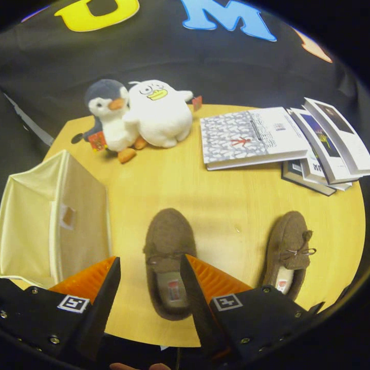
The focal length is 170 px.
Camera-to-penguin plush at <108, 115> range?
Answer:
0.320 m.
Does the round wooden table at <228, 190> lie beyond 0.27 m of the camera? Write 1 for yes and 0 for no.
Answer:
1
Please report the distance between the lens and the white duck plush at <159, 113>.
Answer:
0.343 m.
